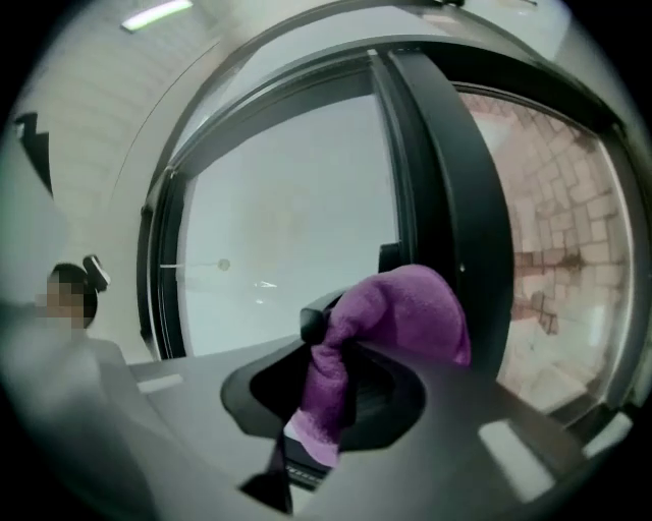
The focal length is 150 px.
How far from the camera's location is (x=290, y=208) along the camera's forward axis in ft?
0.92

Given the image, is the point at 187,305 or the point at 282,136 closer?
the point at 282,136

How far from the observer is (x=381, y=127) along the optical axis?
0.745 ft

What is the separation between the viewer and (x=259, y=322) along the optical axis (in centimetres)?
29.7

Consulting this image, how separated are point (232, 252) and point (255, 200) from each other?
0.13 m

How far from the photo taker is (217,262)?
0.35 metres

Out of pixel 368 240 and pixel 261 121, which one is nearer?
pixel 368 240

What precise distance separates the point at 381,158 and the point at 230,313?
0.46 metres

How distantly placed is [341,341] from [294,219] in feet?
0.77

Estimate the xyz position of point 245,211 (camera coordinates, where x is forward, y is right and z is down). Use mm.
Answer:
(325, -190, -110)

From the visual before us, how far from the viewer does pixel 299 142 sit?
0.28 metres

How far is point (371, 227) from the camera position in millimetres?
230

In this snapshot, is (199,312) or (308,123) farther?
(199,312)

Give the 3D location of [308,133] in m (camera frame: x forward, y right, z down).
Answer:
(0.279, -0.041, -0.271)

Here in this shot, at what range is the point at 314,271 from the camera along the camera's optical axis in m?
0.26

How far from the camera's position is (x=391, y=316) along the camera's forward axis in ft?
0.31

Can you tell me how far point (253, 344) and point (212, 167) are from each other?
558mm

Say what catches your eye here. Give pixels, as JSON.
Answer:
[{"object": "ceiling light strip", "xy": [157, 13]}]
